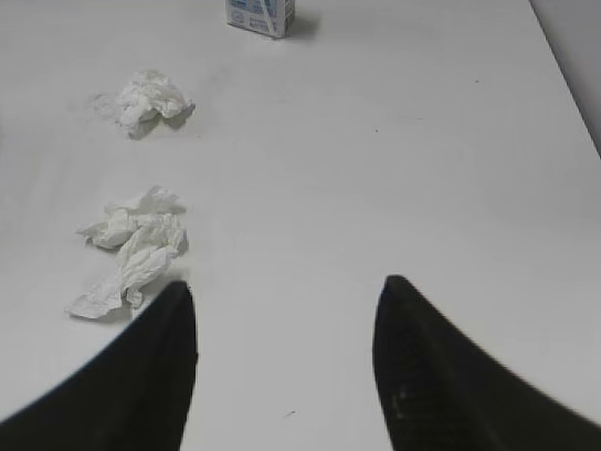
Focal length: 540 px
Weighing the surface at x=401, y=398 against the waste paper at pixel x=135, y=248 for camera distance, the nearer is the surface at x=401, y=398.
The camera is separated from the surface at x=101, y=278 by 35.8 centimeters.
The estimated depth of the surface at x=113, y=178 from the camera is 40.8 centimeters.
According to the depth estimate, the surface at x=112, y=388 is 7.8 centimeters from the camera.
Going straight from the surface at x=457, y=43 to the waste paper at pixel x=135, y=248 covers 34.6 centimeters.
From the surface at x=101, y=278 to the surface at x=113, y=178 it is 8.7 centimeters.
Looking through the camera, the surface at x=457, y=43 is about 50.4 centimeters away.
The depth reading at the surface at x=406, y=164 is 41.5 centimeters.
